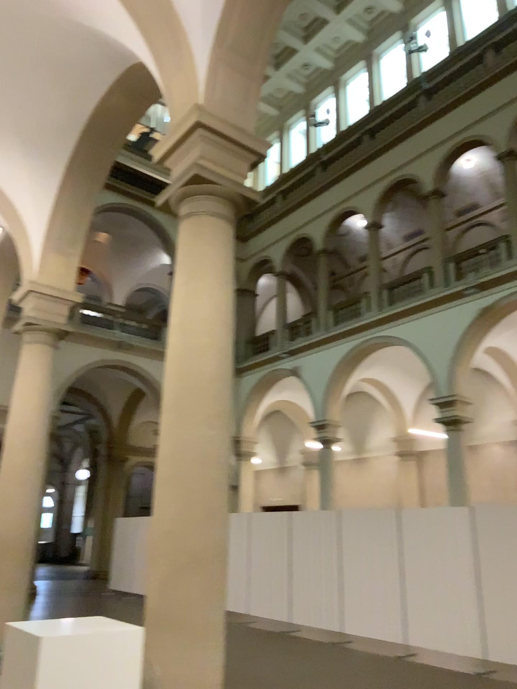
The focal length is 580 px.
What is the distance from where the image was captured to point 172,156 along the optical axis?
15.9 ft

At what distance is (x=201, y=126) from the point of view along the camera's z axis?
478 cm

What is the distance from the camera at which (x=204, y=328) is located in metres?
4.24

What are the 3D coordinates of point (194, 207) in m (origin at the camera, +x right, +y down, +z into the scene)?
(-0.52, -1.07, 4.55)

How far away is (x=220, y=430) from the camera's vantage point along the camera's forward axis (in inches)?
161

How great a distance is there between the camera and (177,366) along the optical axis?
4121mm

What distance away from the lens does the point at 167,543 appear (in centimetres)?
370

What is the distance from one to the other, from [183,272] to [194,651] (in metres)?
2.59

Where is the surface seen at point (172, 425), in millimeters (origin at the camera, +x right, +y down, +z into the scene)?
(-600, 568, 3967)

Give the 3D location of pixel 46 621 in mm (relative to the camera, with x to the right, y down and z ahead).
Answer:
(-1200, 1568, 3240)

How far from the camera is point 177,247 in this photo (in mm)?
4484

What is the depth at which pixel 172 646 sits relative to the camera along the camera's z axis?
3.54 m

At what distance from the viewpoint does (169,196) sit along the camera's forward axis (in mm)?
4703

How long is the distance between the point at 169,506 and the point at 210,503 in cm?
27
